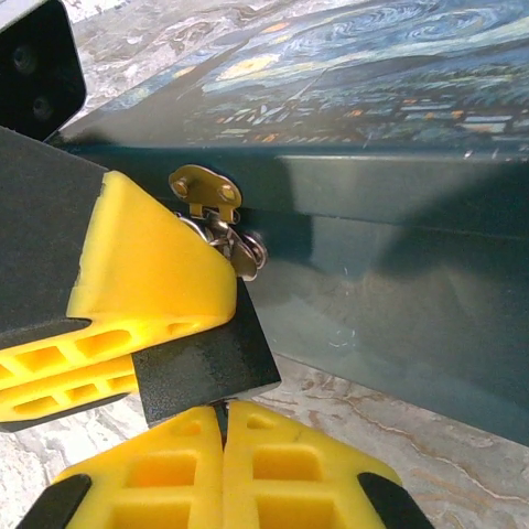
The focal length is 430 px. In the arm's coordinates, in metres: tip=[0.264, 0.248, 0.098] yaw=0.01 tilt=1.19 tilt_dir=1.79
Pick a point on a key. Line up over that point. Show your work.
Key: pixel (209, 358)
Spot straight below the gripper: (225, 427)
Gap right in the image ≈ 0.001 m
Gap up in the image ≈ 0.012 m
Image right, in the arm's axes = (cos(yaw), sin(yaw)) = (cos(0.01), sin(0.01)) = (1.000, 0.010)
Image up, in the arm's axes = (-sin(yaw), cos(yaw)) = (-0.010, 1.000)
Move = gap right × image right + gap up × image up = 0.001 × (1.000, 0.010) + 0.012 × (-0.010, 1.000) = (0.001, 0.012) m
Goal = tip + move = (0.264, 0.248) + (0.001, 0.012) = (0.265, 0.260) m
Length of the move = √(0.001² + 0.012²) = 0.012 m
Lined up before moving (within 0.02 m)? 0.012 < 0.02, so yes
